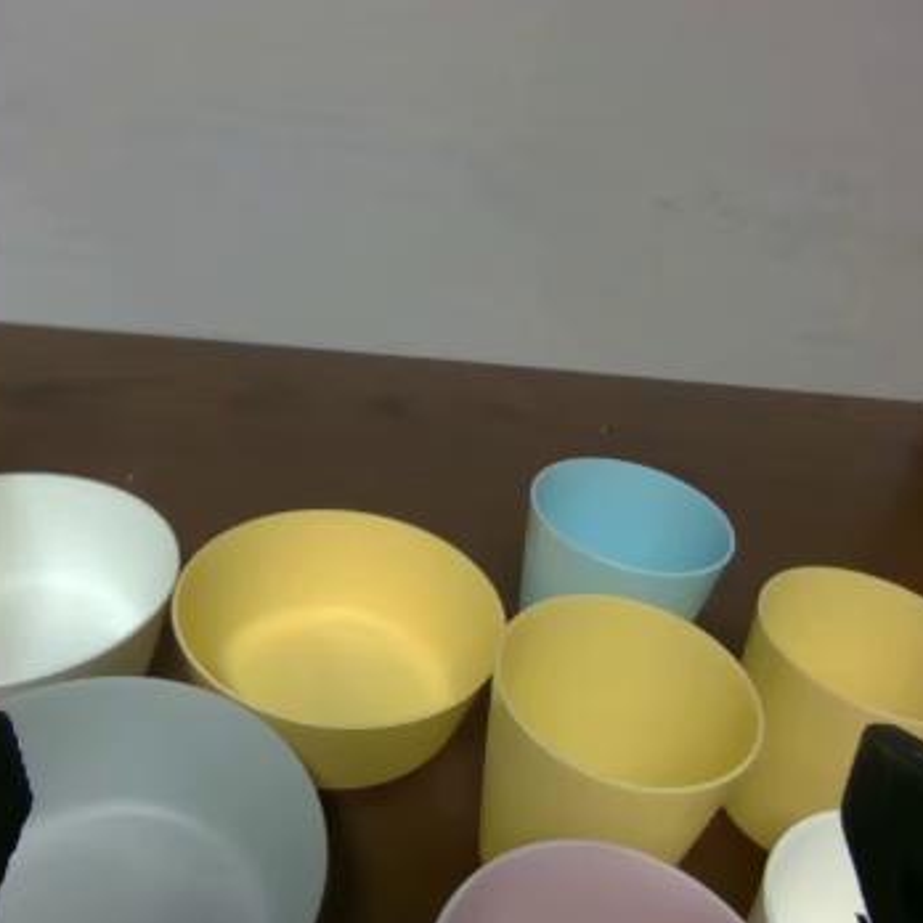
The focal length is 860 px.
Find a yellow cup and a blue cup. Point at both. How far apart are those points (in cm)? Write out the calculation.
Yellow cup: pixel (627, 704), depth ≈ 28.0 cm
Blue cup: pixel (632, 534), depth ≈ 35.3 cm
Gap across the image ≈ 5.4 cm
Depth gap = 35.3 − 28.0 = 7.3 cm
Straight-line distance = √(gap across the image² + depth gap²) = √(5.4² + 7.3²) = 9.1 cm
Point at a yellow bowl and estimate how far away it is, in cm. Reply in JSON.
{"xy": [338, 614], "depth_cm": 36.7}
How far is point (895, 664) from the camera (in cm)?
30.3
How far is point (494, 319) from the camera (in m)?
0.61
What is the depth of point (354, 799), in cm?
29.2
